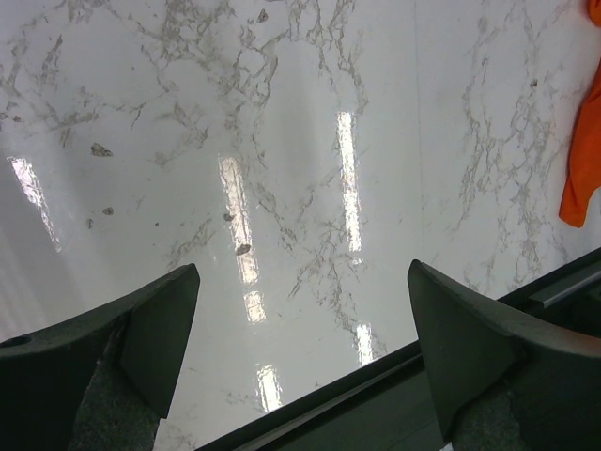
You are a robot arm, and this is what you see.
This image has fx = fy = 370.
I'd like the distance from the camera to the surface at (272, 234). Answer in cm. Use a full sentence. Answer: From where the picture was taken, the surface at (272, 234) is about 26.1 cm away.
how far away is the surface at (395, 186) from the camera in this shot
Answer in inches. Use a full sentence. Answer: Measured from the camera, the surface at (395, 186) is 12.1 in away.
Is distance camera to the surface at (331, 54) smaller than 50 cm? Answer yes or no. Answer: yes
